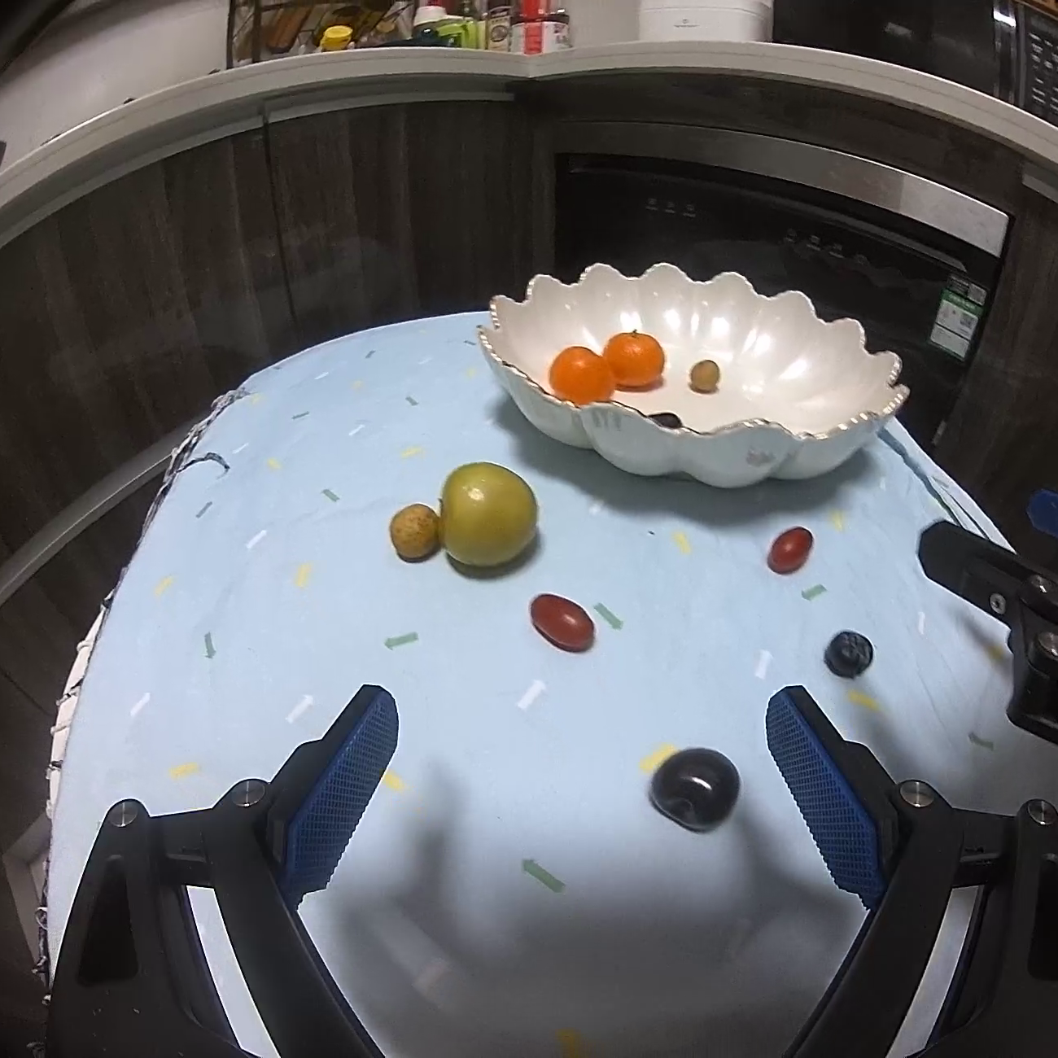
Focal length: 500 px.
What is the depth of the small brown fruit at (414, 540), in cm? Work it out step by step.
True size ≈ 2.8 cm
Edge pixels: (413, 504), (415, 562)
Size in pixels = √((415 − 413)² + (562 − 504)²) = 58 px
Distance = focal length × true size / size in pixels = 500 × 2.8 / 58 = 24.1 cm
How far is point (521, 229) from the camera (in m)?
0.636
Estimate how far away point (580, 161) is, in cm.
52.7
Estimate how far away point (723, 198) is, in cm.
44.9
